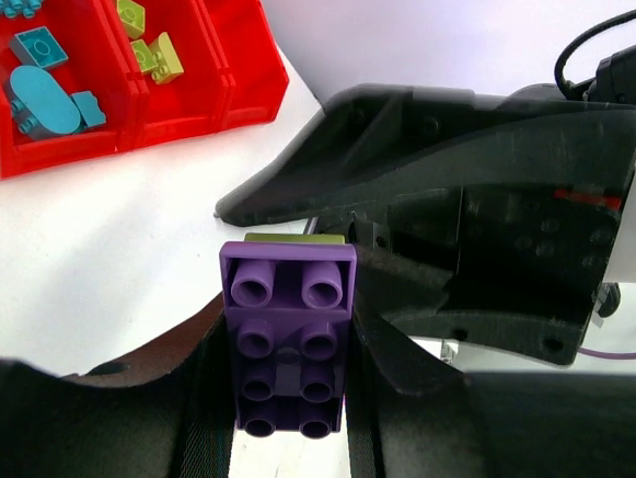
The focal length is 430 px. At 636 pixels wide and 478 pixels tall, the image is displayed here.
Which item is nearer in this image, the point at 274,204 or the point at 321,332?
the point at 321,332

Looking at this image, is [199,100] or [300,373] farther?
[199,100]

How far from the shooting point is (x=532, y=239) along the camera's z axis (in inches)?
5.94

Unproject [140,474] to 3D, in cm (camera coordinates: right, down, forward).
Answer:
(-2.4, 3.2, 5.8)

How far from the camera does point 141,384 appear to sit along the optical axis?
6.2 centimetres

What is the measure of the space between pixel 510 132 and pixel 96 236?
0.393 metres

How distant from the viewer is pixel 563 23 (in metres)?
0.614

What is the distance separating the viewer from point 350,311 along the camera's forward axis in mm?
110

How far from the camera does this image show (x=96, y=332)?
1.282 ft

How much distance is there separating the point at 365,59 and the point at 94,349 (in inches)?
23.77

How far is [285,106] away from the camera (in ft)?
2.262

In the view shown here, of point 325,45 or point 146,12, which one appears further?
point 325,45

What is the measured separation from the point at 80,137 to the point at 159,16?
0.652 feet

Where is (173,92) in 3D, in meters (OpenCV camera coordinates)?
(-0.174, -0.176, 0.508)

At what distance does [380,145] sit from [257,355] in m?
0.081

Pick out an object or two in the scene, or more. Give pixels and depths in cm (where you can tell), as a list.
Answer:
- purple studded brick (288, 354): 10.5 cm
- red tray (236, 69)

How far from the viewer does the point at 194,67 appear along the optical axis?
1.589 feet

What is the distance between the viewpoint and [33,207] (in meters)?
0.367
